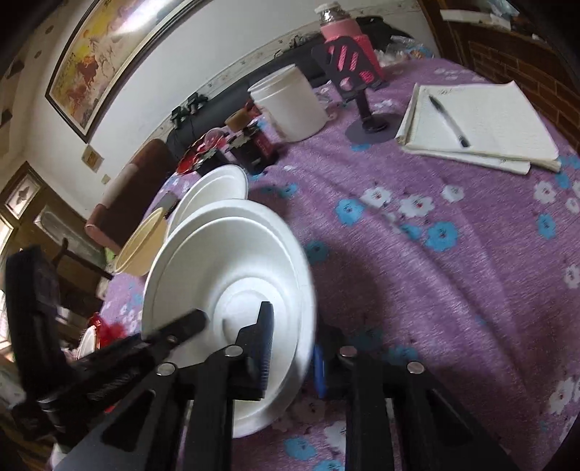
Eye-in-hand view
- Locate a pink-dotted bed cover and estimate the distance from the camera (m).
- I can't tell, because I don't see any pink-dotted bed cover.
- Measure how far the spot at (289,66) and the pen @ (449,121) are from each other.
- 0.233 m
